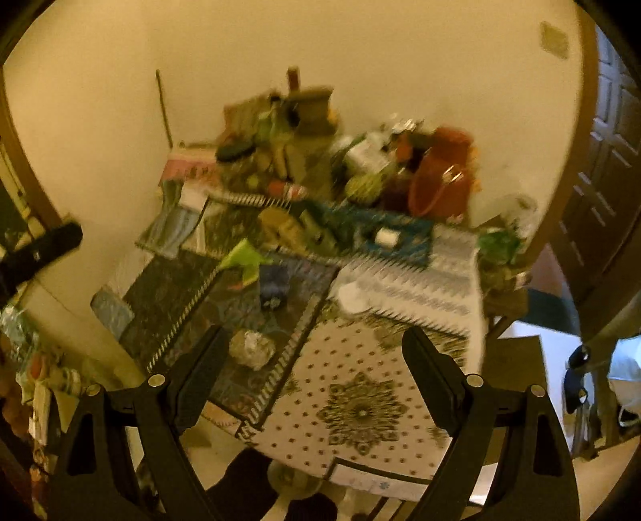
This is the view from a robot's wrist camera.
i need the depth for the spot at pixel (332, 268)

397 millimeters

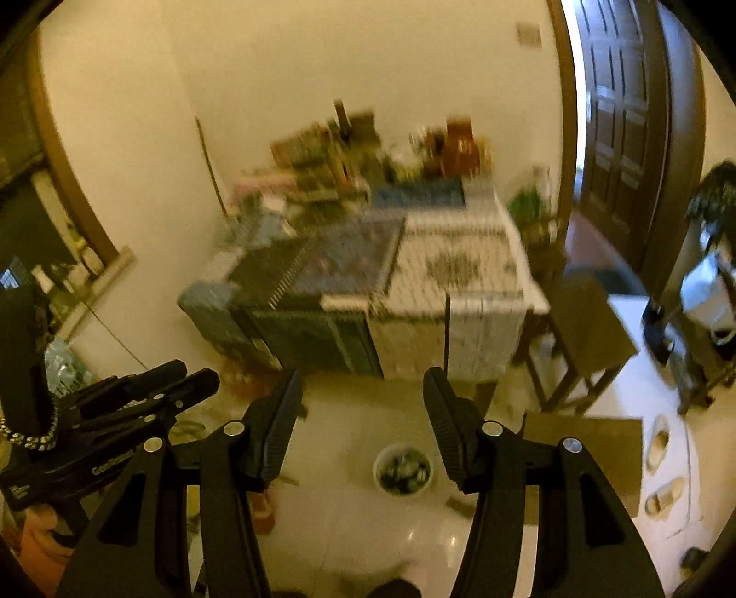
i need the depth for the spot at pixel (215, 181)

1158 millimeters

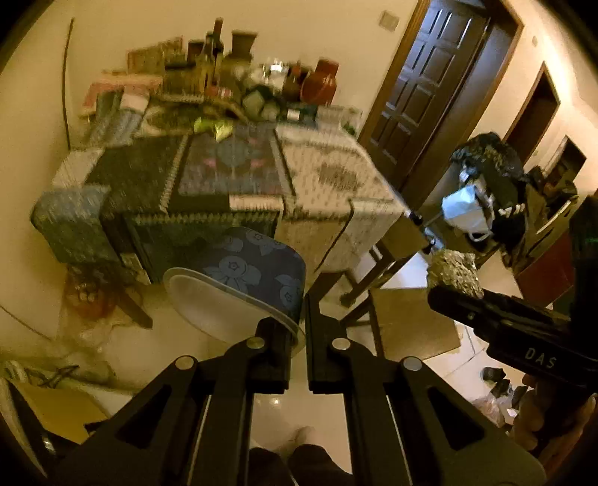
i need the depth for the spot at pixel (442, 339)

577 millimeters

